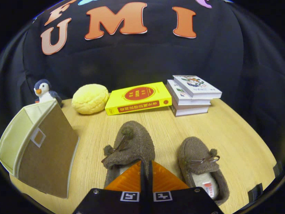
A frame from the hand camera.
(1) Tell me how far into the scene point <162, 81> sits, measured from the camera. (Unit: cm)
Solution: About 68.9 cm
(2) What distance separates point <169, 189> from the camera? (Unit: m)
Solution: About 0.067 m
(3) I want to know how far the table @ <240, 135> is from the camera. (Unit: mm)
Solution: About 287 mm
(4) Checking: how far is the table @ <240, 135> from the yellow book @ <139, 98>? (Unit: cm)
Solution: About 43.6 cm
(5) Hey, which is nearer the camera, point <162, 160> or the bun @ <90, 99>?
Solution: Point <162, 160>
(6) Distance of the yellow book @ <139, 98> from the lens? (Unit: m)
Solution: About 0.456 m
